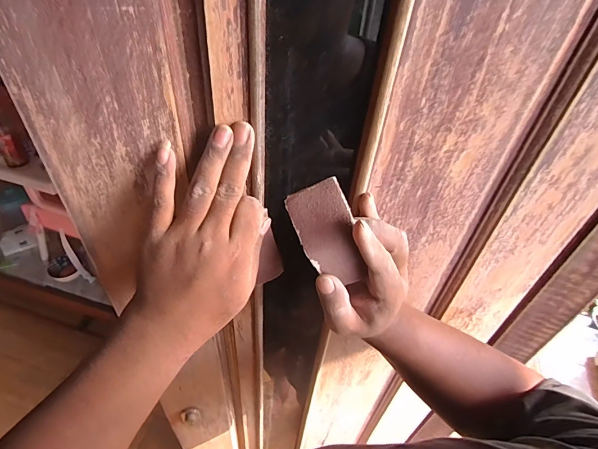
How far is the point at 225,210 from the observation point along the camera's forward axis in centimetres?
27.2

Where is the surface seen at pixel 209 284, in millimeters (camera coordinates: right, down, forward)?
(-66, 43, 266)

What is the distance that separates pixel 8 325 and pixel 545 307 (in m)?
1.834

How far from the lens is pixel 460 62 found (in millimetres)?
256

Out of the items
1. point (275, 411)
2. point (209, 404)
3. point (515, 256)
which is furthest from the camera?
point (275, 411)

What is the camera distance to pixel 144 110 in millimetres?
244

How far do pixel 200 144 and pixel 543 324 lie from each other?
54.5 centimetres

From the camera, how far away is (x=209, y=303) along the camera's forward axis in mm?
272

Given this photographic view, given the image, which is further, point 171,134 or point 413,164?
point 413,164

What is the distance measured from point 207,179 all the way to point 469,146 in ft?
0.704

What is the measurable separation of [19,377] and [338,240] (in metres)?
1.711

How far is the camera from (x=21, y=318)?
1.482 meters

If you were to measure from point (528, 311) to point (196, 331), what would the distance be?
48.0 cm

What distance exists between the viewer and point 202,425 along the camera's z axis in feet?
2.133

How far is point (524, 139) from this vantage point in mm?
314

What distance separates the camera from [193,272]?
26.5 centimetres

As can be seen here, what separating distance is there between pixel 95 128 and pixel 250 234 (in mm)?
131

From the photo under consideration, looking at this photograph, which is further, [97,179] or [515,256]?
[515,256]

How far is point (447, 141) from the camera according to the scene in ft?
0.988

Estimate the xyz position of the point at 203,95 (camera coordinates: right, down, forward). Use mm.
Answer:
(-67, -91, 254)

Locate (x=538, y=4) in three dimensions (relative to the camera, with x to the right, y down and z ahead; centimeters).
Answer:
(15.1, -13.9, 23.4)

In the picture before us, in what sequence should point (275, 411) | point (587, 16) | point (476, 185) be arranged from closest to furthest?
1. point (587, 16)
2. point (476, 185)
3. point (275, 411)

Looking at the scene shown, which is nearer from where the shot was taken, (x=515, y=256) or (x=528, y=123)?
(x=528, y=123)
